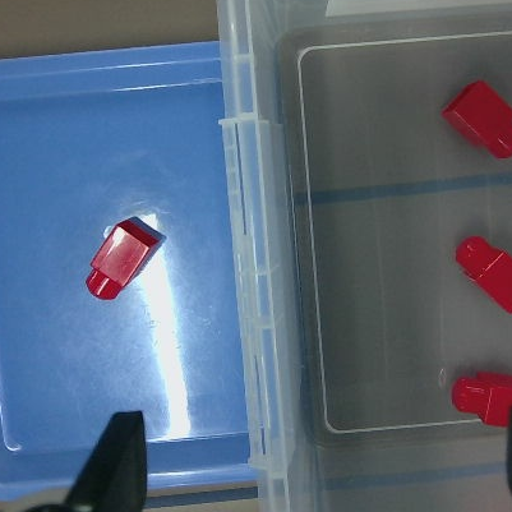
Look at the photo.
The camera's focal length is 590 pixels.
The forward offset of the blue tray located at (41, 151) from the gripper's fingertips along the gripper's axis is 0.309 m.
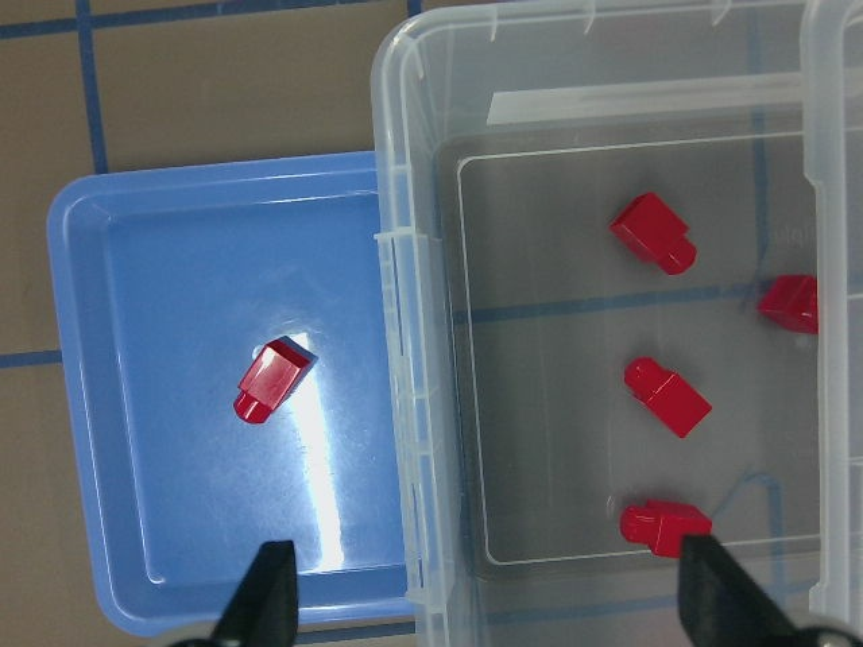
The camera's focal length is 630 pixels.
The forward offset of the blue tray located at (184, 268) from the gripper's fingertips along the gripper's axis is 0.308 m.
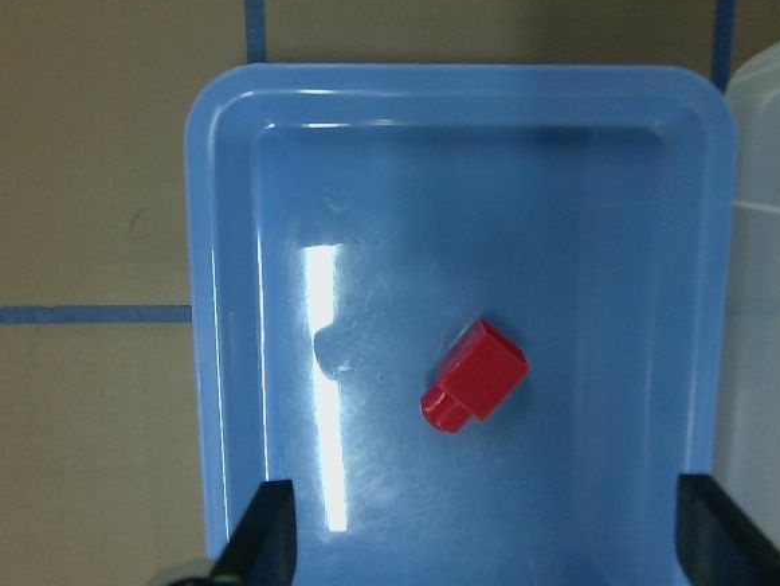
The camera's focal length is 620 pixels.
The forward offset of the blue tray located at (377, 206) from the gripper's fingertips along the gripper's axis is 0.176 m.
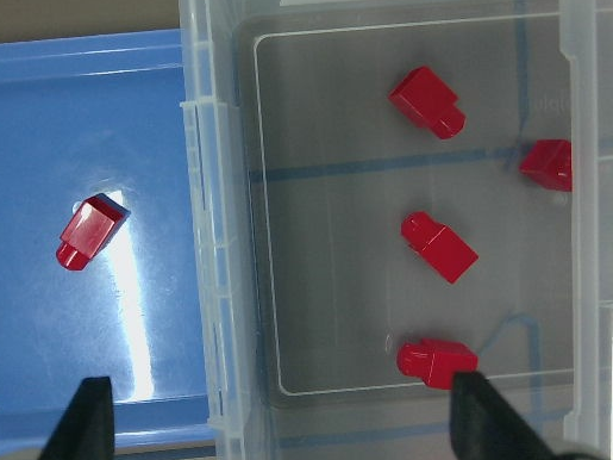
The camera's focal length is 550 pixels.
The forward offset of the blue tray located at (13, 131) from the gripper's fingertips along the gripper's axis is 0.308 m.
